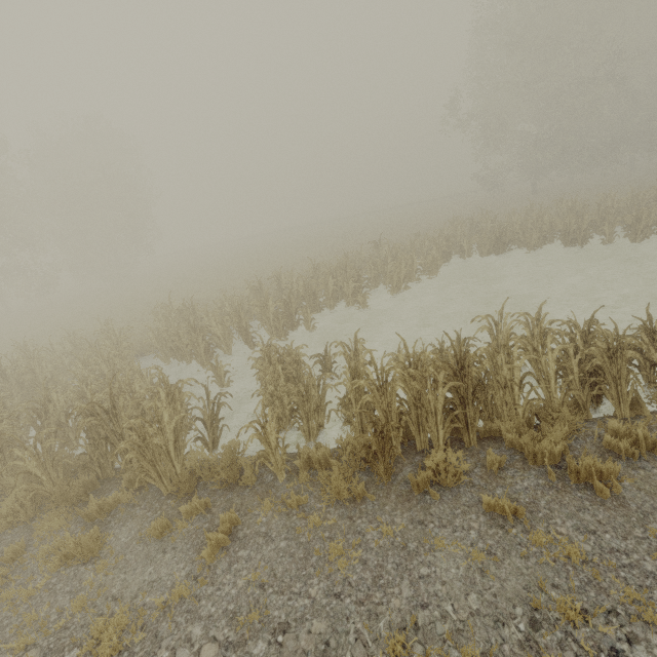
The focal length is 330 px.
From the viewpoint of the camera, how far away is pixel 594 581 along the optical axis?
3525mm

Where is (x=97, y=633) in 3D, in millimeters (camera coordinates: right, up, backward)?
(-2787, -3677, -3955)

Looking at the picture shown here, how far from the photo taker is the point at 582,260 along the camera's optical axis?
14.9 meters

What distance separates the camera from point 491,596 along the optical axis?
359cm

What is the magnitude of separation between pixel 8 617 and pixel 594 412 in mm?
9782

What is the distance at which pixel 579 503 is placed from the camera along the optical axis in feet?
14.1

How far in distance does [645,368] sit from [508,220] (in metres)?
14.1

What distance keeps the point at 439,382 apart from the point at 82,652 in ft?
18.8

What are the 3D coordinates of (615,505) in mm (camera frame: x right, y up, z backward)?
(3664, -2262, -4195)

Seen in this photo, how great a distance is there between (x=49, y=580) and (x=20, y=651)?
0.92 m

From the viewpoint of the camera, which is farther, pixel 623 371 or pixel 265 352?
pixel 265 352

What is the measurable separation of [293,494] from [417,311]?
32.4 feet

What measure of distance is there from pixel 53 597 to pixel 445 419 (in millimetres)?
6688

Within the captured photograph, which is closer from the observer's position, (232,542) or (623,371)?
(232,542)

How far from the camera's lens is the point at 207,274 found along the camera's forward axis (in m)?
28.8

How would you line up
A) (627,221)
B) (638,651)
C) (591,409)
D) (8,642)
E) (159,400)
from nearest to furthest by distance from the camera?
(638,651) → (8,642) → (591,409) → (159,400) → (627,221)

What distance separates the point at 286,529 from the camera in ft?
15.9

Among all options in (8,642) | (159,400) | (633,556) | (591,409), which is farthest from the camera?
(159,400)

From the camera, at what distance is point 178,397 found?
6754 mm

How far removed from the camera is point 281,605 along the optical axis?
155 inches

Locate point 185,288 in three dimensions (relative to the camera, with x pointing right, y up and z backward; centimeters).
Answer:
(-1041, 287, -2389)

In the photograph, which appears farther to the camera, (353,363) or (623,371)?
(353,363)

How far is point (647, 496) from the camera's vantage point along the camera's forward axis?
13.8ft
